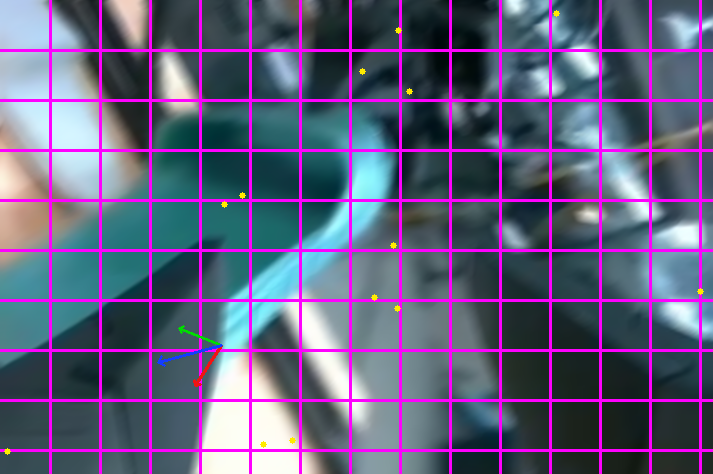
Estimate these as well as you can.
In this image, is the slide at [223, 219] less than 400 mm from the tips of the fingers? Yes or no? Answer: Yes.
